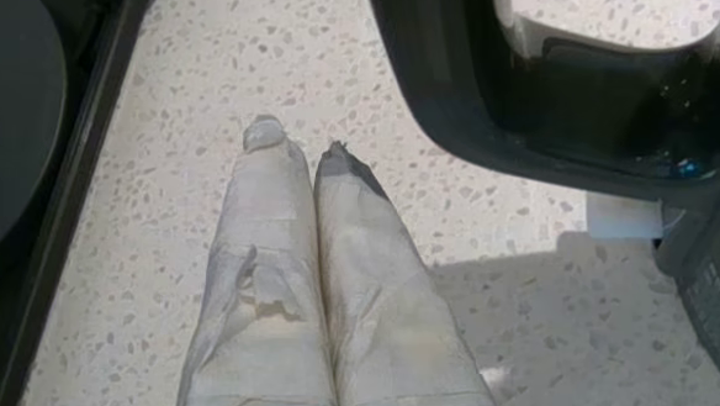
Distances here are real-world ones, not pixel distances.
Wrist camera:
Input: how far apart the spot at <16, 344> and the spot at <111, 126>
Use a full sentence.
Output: As the crow flies, the spot at <16, 344> to the spot at <111, 126> is 0.089 m.
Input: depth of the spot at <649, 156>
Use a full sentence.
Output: In this image, the depth of the spot at <649, 156> is roughly 0.156 m.
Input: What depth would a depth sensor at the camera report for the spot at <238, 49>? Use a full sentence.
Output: Seen from the camera, the spot at <238, 49> lies at a depth of 0.291 m.
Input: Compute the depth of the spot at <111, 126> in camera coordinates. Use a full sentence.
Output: The spot at <111, 126> has a depth from the camera of 0.292 m.
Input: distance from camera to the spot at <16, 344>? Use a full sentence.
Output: The depth of the spot at <16, 344> is 0.256 m.
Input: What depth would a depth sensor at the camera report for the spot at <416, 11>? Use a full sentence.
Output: The spot at <416, 11> has a depth from the camera of 0.123 m.
